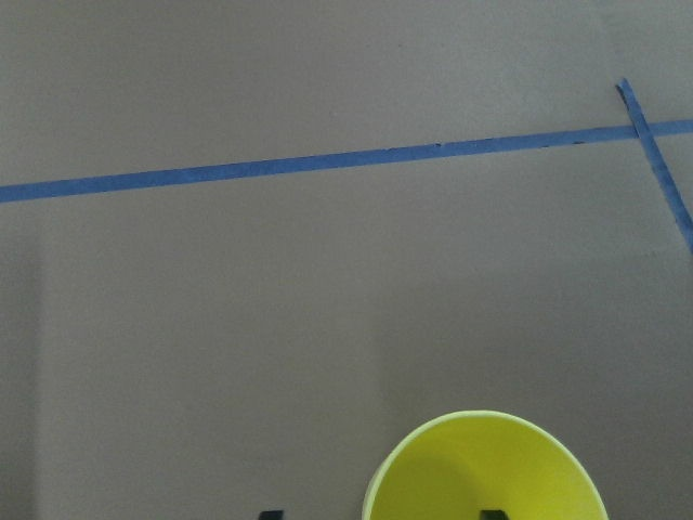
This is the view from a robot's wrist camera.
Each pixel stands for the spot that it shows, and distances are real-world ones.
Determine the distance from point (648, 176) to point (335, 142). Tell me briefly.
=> 190 millimetres or so.
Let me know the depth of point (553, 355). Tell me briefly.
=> That's 257 millimetres.
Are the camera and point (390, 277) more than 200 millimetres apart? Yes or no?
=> Yes.
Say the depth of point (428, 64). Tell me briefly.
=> 319 millimetres or so.
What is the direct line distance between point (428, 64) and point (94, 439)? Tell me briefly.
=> Looks like 278 millimetres.
